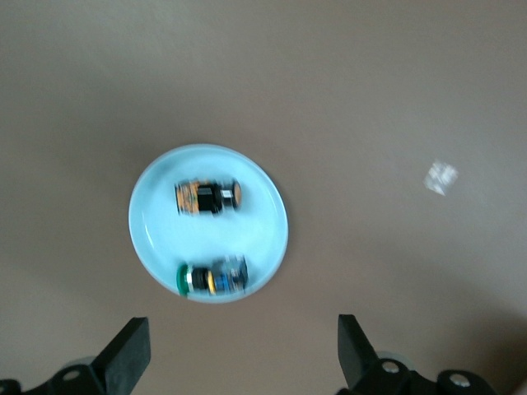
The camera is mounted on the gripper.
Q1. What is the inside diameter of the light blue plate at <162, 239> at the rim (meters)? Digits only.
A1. 0.179

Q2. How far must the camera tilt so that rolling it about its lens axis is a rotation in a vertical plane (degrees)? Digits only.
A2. 77

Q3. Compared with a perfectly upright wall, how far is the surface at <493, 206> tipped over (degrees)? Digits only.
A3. 90

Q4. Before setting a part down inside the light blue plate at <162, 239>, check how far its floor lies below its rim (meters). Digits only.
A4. 0.017

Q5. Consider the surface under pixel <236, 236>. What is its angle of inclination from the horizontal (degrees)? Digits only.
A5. 1

